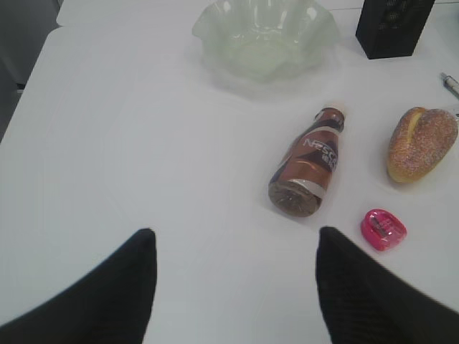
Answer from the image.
Question: Should the pink sharpener go down or up in the frame in order to reach the bread?
a) down b) up
Answer: b

Question: In the camera view, which horizontal direction from the gripper is the pink sharpener in?
a) right b) left
Answer: a

Question: Looking at the picture, are the fingertips to the right or to the left of the bottle?
a) left b) right
Answer: a

Question: Is the bread farther left than the robot hand?
a) Yes b) No
Answer: b

